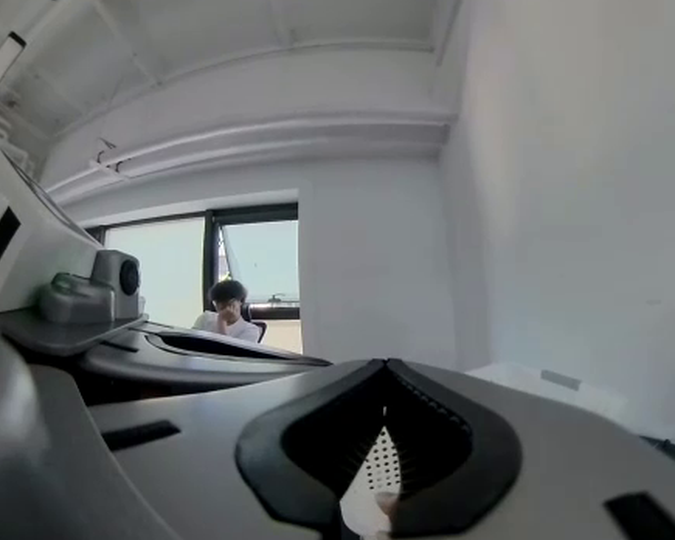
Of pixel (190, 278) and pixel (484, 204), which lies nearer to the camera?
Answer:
Pixel (484, 204)
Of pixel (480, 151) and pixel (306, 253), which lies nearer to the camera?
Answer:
Pixel (480, 151)
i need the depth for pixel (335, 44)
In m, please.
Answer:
Approximately 1.55m
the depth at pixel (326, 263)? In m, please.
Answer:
Approximately 1.59m
